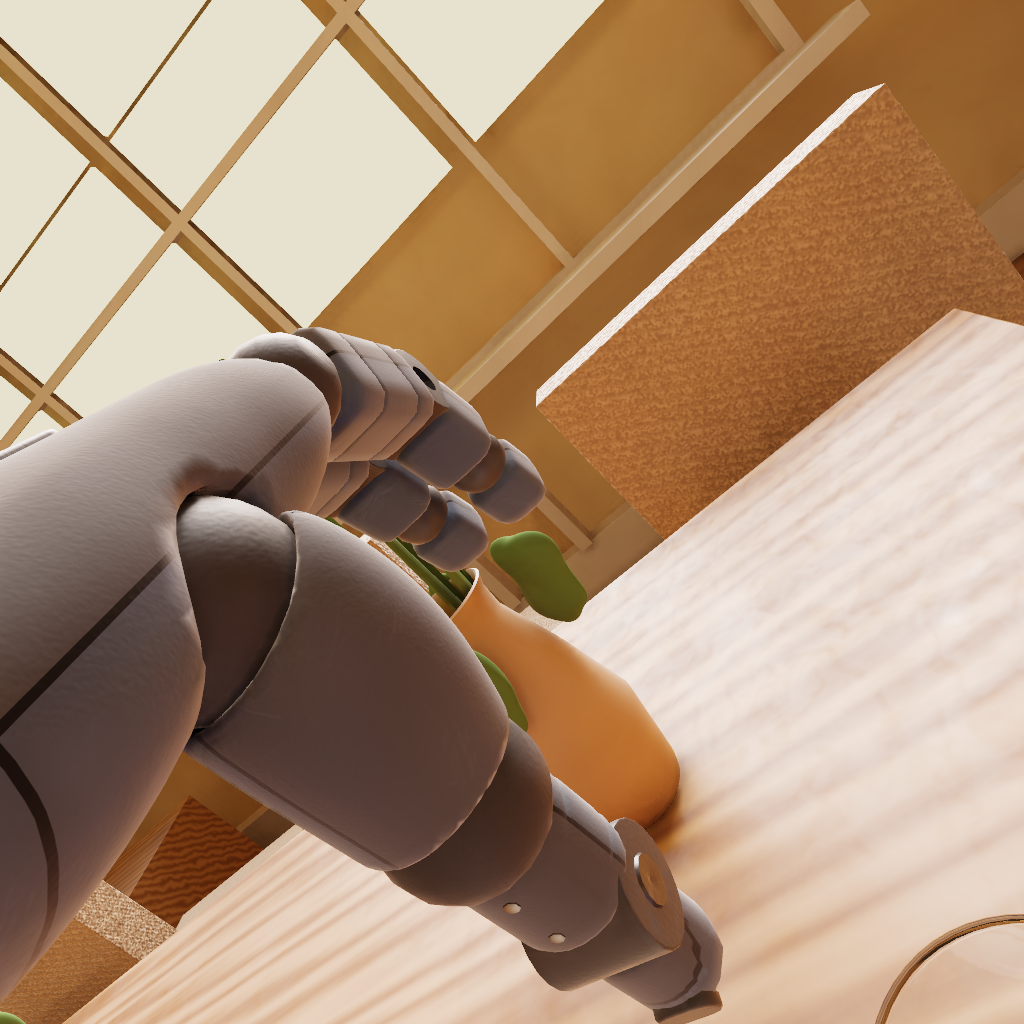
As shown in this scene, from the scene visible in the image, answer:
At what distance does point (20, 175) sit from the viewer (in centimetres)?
234.4

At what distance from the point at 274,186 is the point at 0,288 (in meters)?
1.108

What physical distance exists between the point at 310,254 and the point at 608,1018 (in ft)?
7.697

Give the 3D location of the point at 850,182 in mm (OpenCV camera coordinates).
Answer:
(390, -380, 868)

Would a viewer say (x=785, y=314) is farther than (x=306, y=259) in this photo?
No

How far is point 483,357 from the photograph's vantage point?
249.5cm

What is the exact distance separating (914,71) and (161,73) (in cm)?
224.6

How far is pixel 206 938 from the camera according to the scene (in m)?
1.071

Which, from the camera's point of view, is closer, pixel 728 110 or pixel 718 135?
pixel 718 135

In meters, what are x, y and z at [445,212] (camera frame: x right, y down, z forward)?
(-0.218, -0.981, 2.470)

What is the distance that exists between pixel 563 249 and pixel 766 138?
0.721m

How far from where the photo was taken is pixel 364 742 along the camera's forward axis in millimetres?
73

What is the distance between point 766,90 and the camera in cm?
196.3

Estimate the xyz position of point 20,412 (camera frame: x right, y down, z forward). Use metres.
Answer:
(-1.720, -0.348, 2.638)

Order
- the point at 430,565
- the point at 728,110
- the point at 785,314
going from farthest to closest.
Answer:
the point at 728,110
the point at 785,314
the point at 430,565

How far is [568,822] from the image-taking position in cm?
9.4

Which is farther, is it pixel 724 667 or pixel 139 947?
pixel 139 947

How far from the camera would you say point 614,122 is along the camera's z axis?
7.714ft

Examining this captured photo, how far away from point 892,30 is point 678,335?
1.990 m

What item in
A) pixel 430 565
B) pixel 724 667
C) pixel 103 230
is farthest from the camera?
pixel 103 230

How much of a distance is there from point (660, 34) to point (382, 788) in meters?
2.664

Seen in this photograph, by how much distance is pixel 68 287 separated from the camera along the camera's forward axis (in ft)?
8.099

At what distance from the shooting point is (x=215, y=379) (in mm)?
92
